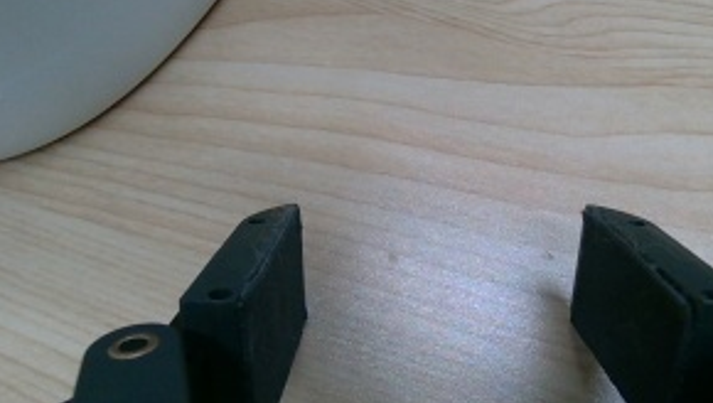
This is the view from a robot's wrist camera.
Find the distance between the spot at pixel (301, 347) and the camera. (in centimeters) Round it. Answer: 11 cm
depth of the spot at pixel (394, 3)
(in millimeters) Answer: 159 mm
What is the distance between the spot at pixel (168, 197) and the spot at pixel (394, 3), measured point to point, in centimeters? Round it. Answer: 9 cm
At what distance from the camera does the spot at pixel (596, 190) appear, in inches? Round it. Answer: 5 in
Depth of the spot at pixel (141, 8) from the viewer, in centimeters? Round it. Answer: 13 cm
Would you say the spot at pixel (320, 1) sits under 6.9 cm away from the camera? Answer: nope
